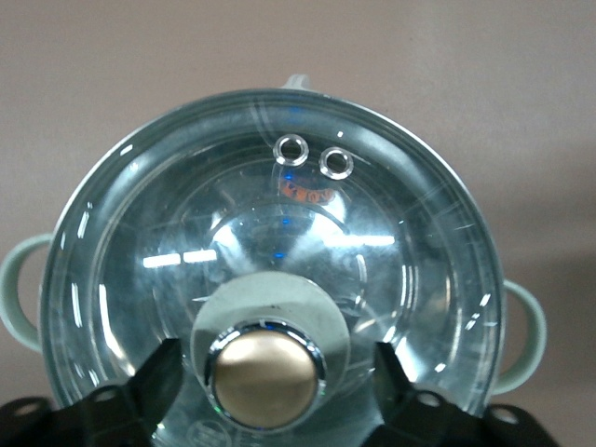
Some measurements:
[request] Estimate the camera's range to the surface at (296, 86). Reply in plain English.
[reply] The surface at (296, 86) sits 11.9 inches from the camera.
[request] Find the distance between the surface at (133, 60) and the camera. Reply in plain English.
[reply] The surface at (133, 60) appears at a camera distance of 11.9 inches.
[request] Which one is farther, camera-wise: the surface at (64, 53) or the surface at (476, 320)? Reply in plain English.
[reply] From the camera's viewpoint, the farther of the surface at (64, 53) and the surface at (476, 320) is the surface at (64, 53).
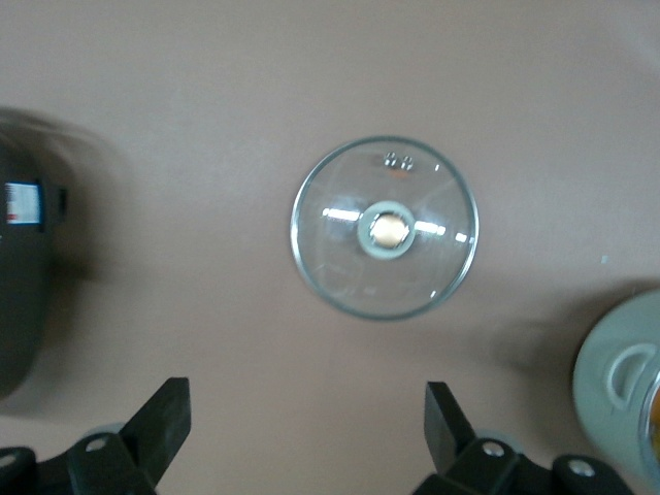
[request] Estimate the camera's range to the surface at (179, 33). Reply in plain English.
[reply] The surface at (179, 33) sits 19.8 inches from the camera.
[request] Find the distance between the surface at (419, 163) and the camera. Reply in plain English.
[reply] The surface at (419, 163) appears at a camera distance of 20.2 inches.
